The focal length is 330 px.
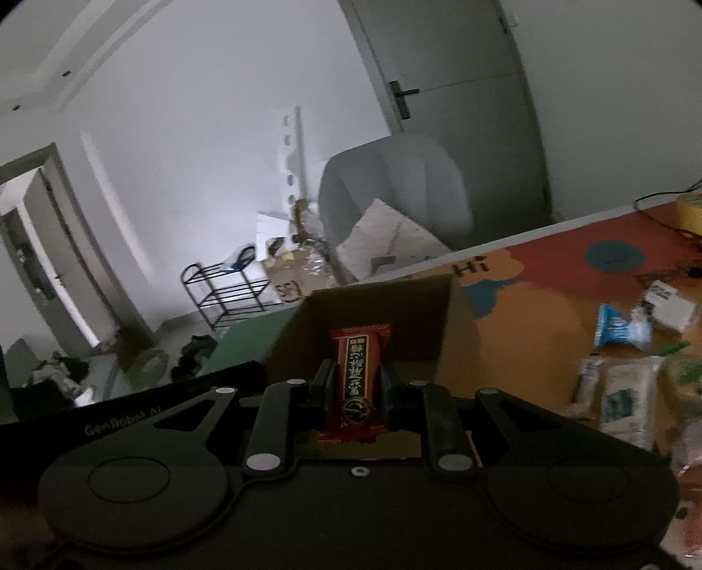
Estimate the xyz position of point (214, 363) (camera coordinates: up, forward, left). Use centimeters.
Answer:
(-11.8, 47.8, 23.1)

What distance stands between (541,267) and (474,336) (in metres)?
0.202

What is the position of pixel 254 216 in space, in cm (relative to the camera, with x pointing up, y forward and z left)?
(45.7, 196.1, 65.8)

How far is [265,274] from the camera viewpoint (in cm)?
199.7

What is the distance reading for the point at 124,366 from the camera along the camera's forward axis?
2.164m

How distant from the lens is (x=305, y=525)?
4.1 centimetres

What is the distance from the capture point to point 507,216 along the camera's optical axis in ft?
6.064

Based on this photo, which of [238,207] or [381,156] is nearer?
[381,156]

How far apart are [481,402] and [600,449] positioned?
37 mm

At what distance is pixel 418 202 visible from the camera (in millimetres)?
1007

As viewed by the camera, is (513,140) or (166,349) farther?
(166,349)

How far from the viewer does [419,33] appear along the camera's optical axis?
4.440ft

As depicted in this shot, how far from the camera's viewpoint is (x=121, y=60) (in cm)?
139.7

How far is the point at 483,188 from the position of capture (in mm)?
1774

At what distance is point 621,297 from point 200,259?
2.380 meters

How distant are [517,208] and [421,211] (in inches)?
44.90

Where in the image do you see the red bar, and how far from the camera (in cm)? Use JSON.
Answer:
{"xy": [358, 386], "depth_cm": 11.8}

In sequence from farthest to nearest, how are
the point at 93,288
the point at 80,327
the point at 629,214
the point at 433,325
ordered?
1. the point at 80,327
2. the point at 93,288
3. the point at 629,214
4. the point at 433,325
